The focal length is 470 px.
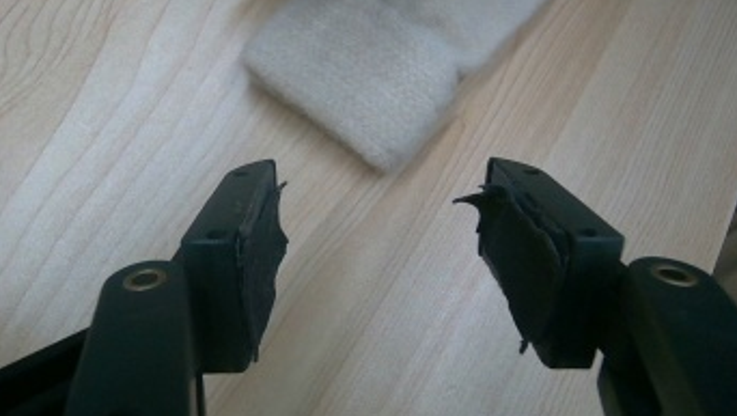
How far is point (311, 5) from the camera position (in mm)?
187

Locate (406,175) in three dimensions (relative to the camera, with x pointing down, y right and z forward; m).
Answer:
(-0.012, 0.014, 0.181)

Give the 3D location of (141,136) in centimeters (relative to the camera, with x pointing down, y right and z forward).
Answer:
(-2.6, -8.3, 16.6)

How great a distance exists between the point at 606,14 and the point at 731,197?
0.324 ft

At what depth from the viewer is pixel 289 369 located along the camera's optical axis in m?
0.154

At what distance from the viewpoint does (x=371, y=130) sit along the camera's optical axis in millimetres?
175

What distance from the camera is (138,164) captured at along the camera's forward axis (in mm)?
163

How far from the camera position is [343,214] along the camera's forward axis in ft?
0.565

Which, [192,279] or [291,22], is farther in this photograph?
[291,22]

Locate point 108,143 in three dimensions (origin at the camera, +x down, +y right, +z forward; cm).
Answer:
(-2.3, -9.4, 16.3)

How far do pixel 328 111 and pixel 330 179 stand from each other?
26 millimetres

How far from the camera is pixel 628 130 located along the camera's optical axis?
0.206m

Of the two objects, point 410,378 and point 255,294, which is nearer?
point 255,294

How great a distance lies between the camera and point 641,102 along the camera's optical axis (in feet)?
0.694

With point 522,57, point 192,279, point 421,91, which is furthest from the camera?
point 522,57

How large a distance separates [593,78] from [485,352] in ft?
0.428

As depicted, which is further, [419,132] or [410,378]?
[419,132]

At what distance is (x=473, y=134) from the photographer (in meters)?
0.191

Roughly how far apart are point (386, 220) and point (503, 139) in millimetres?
61

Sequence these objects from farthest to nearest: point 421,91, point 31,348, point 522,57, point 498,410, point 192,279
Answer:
point 522,57 > point 421,91 > point 498,410 > point 31,348 > point 192,279

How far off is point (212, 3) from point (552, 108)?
0.488 ft

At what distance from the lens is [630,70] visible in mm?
215

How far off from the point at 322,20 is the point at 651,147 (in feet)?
0.495
